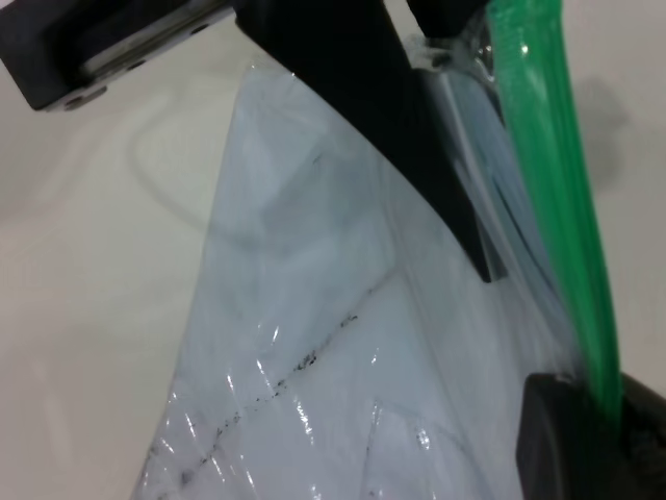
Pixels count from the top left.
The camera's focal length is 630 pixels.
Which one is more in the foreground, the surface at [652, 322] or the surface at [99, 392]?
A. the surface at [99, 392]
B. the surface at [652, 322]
B.
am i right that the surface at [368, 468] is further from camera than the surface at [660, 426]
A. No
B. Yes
B.
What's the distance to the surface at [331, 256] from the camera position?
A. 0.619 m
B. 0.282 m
B.
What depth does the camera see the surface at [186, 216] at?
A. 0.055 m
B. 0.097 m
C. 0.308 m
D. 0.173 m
C.
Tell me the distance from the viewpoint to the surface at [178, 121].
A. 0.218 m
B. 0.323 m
B.
